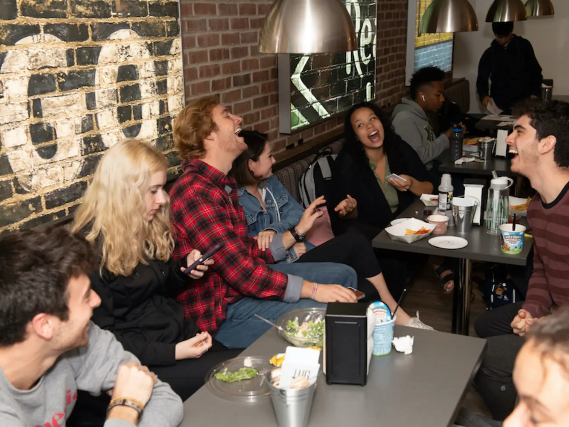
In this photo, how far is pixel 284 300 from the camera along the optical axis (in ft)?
8.84

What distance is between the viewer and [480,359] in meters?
1.88

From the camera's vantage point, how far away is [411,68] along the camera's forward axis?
21.4 feet

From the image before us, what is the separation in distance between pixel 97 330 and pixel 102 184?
61 cm

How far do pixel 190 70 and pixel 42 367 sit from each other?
201 cm

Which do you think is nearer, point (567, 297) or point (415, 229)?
point (567, 297)

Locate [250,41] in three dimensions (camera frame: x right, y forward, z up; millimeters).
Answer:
(-200, 3750, 1020)

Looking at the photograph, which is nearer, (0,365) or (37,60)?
(0,365)

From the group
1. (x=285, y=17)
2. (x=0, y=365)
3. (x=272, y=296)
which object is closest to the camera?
(x=0, y=365)

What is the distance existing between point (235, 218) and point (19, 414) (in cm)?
153

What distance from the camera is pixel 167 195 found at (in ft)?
7.59

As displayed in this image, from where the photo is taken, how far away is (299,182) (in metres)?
4.03

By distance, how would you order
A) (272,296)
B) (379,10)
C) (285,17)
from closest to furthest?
(285,17) < (272,296) < (379,10)

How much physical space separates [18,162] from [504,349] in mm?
1956

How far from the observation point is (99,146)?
2654 mm

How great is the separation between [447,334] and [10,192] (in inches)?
62.7

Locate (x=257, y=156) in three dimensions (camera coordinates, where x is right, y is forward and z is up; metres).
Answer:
(-0.14, 3.21, 0.29)

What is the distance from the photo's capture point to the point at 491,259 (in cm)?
277

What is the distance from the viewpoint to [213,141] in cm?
283

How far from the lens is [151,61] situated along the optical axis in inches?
113

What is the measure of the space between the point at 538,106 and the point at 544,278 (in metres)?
0.72

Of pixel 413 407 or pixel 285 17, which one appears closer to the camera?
pixel 413 407

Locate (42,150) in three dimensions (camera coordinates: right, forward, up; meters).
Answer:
(-0.91, 2.38, 0.24)
